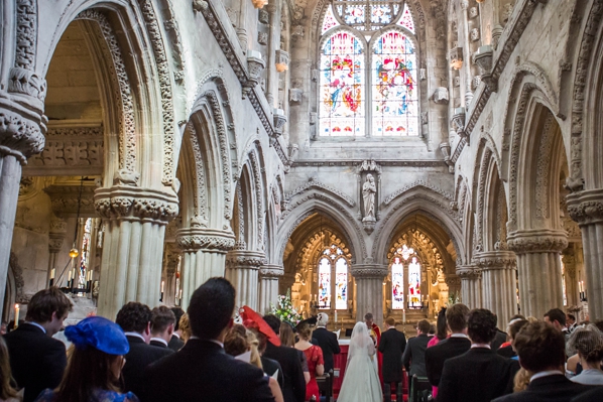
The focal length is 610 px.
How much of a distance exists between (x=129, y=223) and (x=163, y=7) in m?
3.00

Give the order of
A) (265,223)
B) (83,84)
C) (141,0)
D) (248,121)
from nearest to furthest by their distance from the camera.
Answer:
(141,0)
(83,84)
(248,121)
(265,223)

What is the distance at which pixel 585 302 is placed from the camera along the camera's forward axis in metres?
16.4

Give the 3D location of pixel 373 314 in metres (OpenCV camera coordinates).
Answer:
(2.26, 3.54, 19.07)

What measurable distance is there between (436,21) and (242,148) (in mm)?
11825

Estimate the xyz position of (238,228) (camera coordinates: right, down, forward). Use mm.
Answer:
(-1559, 671, 15519)

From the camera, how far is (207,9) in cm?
1029

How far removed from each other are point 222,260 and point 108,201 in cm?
380

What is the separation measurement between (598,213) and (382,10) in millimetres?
16507

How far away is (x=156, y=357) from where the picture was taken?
3.79 metres

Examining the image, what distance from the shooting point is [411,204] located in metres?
19.9

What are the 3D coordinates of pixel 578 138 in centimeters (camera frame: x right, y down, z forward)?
(384, -86, 817)

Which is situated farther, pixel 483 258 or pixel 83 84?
pixel 483 258

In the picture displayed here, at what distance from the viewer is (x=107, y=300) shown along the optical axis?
8272 millimetres

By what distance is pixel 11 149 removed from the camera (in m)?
4.98

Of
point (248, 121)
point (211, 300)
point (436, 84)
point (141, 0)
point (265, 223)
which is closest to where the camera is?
point (211, 300)

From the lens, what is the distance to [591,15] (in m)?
7.47

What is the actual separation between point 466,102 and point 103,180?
1166cm

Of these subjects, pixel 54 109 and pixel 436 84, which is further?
pixel 436 84

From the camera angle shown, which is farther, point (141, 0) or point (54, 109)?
point (54, 109)

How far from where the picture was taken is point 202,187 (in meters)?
11.5

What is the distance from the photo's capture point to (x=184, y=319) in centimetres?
442

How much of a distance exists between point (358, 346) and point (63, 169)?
20.0ft
